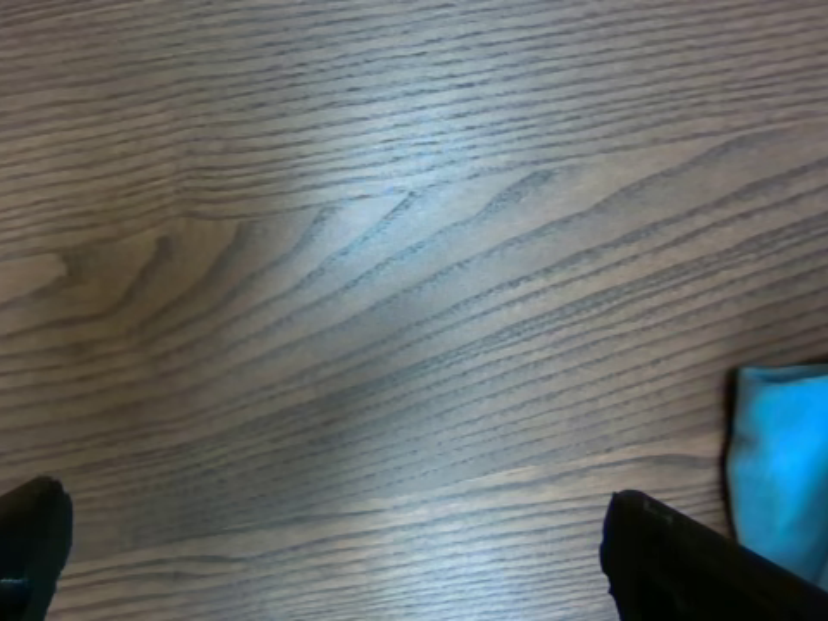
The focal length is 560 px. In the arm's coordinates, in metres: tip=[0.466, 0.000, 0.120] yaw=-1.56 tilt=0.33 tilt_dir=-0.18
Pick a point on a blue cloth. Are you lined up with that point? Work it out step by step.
Blue cloth: pixel (808, 464)
Spot straight below the gripper: (316, 356)
Offset right in the image ≈ 0.198 m
Offset up in the image ≈ -0.043 m
Image right, in the arm's axes = (cos(yaw), sin(yaw)) = (cos(-1.56), sin(-1.56)) = (0.011, -1.000)
Image up, in the arm's axes = (-sin(yaw), cos(yaw)) = (1.000, 0.011)
Move = offset right · image right + offset up · image up = 0.198 · (0.011, -1.000) + (-0.043) · (1.000, 0.011) = (-0.041, -0.198) m
New position = tip + move = (0.466, 0.000) + (-0.041, -0.198) = (0.425, -0.198) m
Length of the move = √((-0.041)² + (-0.198)²) = 0.202 m
Lined up (within 0.02 m)? 0.202 ≥ 0.02, so no
